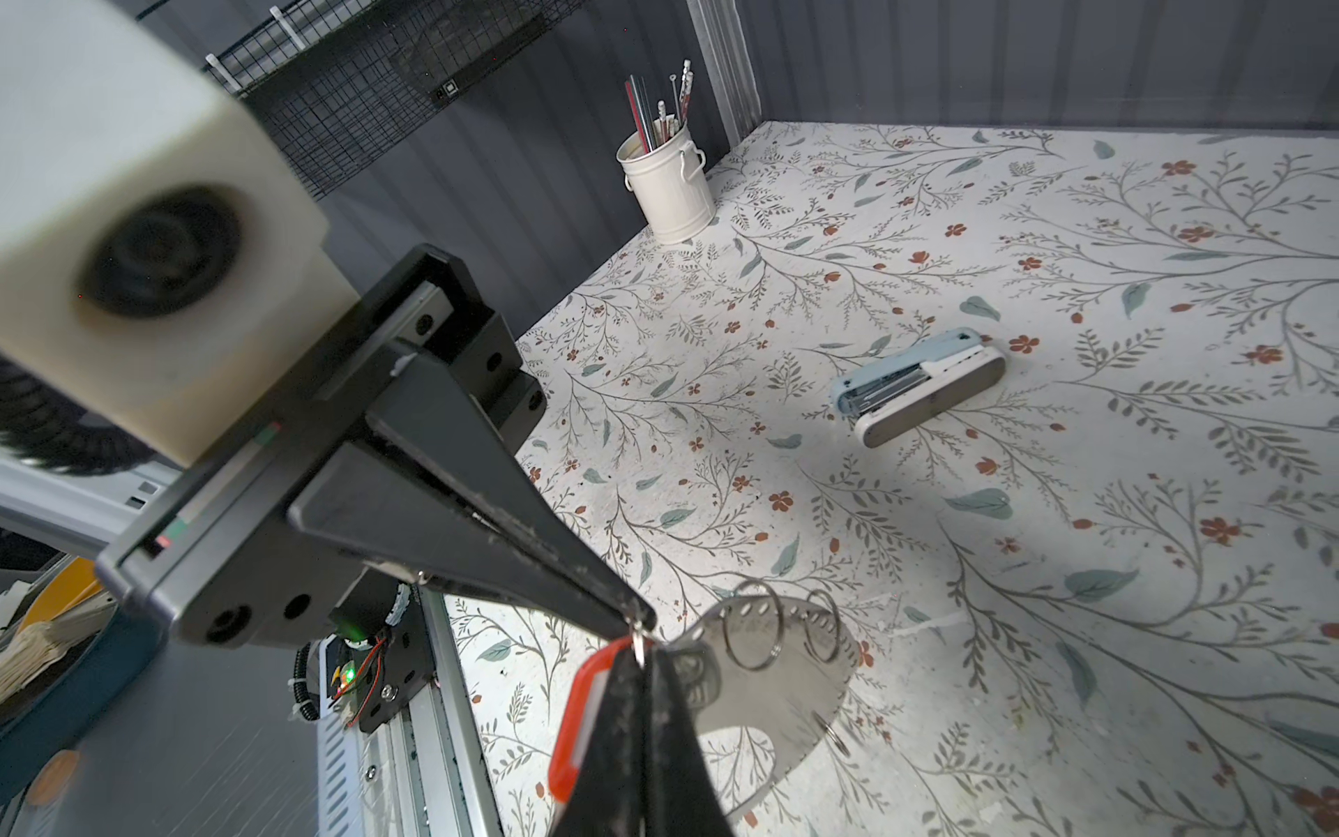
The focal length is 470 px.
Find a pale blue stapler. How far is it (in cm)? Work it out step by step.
Pixel: (921, 384)
Edge pixels: (902, 350), (936, 414)
Apparent span = √((936 - 902)² + (414 - 350)²) = 72 px
Actual span ≈ 4.9 cm
Depth = focal length · actual span / apparent span = 470 · 4.9 / 72 = 32.0 cm
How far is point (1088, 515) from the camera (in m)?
0.260
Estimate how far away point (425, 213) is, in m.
0.607
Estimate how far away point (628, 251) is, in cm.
68.4
